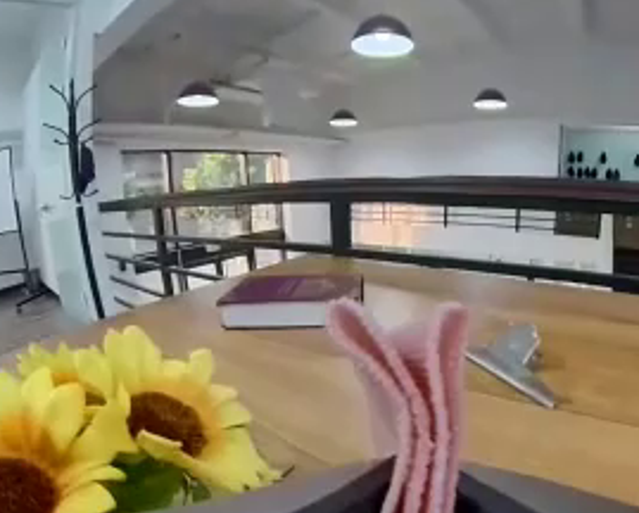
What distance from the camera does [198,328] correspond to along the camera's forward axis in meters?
0.588

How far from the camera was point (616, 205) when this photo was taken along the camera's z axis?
60.3 centimetres

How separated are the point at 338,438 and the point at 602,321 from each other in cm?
46.3

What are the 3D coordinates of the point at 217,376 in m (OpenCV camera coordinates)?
(-0.127, 0.142, 0.432)

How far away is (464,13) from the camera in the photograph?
408.1cm

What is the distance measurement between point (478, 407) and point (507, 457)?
2.93 inches

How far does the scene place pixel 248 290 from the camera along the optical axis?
60.9 centimetres

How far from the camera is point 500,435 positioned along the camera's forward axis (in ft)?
0.868

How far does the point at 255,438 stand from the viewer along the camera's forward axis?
31.4 centimetres

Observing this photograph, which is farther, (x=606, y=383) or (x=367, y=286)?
(x=367, y=286)

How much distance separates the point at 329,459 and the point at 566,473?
0.639ft

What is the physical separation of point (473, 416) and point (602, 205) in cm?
63.2

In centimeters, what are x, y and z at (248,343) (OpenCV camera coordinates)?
(-10.4, 12.2, 51.9)

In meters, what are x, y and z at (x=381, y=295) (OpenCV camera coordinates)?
(0.114, 0.073, 0.670)

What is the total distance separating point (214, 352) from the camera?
0.496 m

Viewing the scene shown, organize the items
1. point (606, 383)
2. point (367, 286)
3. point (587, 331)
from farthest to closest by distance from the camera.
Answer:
point (367, 286) → point (587, 331) → point (606, 383)

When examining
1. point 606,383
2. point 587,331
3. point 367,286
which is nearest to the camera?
point 606,383

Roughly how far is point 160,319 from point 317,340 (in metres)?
0.315

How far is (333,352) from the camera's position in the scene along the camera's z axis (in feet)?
1.523

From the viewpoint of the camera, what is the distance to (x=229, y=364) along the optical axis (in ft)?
1.511

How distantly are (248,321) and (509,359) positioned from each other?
15.13 inches

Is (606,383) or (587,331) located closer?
(606,383)
